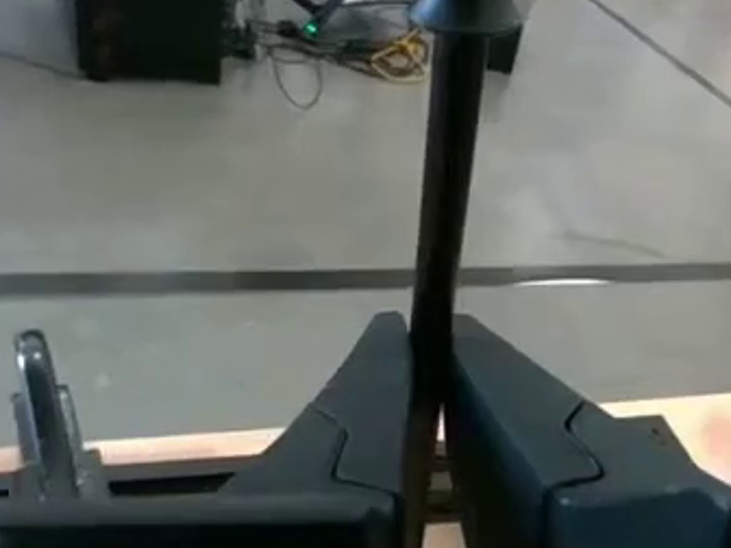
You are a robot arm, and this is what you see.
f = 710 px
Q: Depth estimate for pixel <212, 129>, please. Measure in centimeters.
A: approx. 211.4cm
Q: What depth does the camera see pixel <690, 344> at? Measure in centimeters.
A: approx. 165.4cm
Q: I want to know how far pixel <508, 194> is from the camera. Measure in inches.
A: approx. 81.1in
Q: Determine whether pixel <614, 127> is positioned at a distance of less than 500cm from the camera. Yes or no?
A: yes
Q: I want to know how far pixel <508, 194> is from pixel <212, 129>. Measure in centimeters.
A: approx. 90.4cm
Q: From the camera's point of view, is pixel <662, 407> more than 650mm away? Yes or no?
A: no
